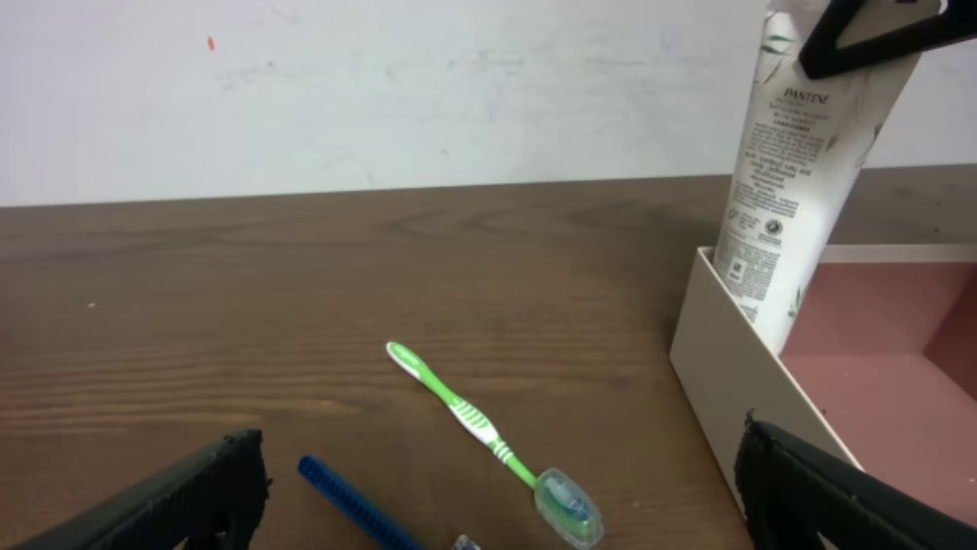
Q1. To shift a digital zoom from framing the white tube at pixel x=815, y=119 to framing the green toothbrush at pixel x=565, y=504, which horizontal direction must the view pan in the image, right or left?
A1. left

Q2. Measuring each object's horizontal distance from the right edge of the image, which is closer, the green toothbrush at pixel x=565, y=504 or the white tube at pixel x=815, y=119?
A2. the white tube

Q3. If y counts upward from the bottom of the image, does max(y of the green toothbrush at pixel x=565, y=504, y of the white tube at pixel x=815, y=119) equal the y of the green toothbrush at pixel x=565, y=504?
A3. no

